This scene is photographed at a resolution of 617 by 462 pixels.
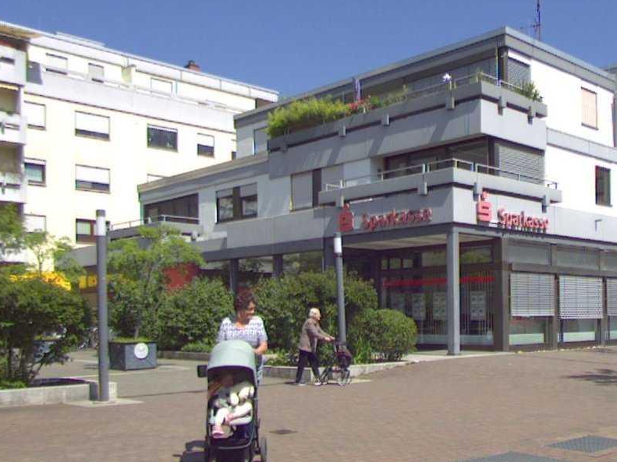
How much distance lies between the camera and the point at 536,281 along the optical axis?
74.8 feet

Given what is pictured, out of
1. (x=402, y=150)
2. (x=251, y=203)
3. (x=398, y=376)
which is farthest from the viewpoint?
(x=251, y=203)

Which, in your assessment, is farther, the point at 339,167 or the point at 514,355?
the point at 339,167

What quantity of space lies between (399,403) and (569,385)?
13.3ft

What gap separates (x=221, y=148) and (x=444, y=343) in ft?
86.8

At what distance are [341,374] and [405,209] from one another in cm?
794

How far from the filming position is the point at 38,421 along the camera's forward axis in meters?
10.1

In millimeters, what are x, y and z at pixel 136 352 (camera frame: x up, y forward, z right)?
(-3208, 21131, -4654)

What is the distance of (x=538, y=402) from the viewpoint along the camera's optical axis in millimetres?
11294

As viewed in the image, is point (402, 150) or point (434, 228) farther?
point (402, 150)

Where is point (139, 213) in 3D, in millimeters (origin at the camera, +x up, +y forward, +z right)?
(759, 37154, -7899)

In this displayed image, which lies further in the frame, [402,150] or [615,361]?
[402,150]

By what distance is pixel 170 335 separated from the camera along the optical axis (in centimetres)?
2641

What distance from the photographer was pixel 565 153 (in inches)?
1008

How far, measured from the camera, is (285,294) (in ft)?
56.1

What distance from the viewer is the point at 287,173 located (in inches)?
1140

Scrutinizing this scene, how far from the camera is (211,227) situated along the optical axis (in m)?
32.7

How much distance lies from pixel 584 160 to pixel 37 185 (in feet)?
86.3

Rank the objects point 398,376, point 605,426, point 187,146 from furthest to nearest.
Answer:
point 187,146 → point 398,376 → point 605,426

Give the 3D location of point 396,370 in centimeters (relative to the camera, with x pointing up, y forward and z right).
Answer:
(-303, 1725, 200)

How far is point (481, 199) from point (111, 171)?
25.9 metres

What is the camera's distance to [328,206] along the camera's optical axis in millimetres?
24355

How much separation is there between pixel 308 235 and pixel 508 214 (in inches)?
254
